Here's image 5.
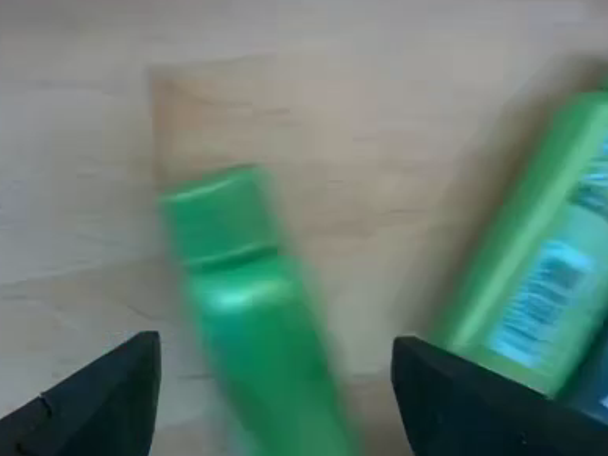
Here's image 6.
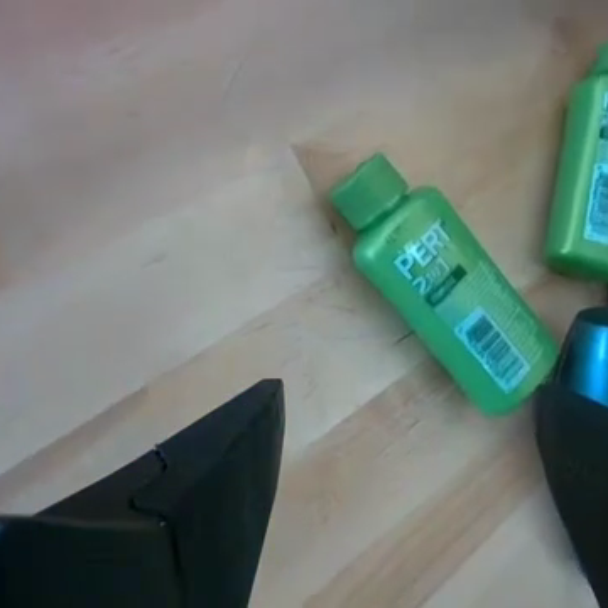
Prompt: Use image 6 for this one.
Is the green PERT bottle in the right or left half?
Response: Right

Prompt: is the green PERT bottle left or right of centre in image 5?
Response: Right

